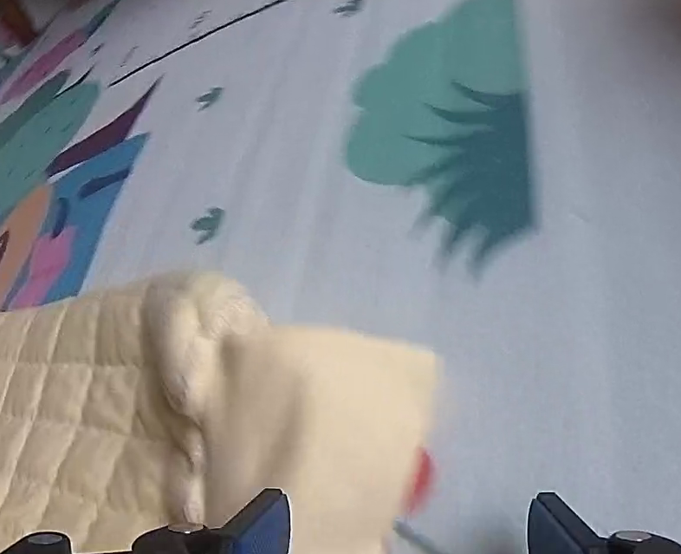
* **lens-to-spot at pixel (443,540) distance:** 17.3 cm
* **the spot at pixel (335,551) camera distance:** 14.6 cm
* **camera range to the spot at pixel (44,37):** 101.6 cm
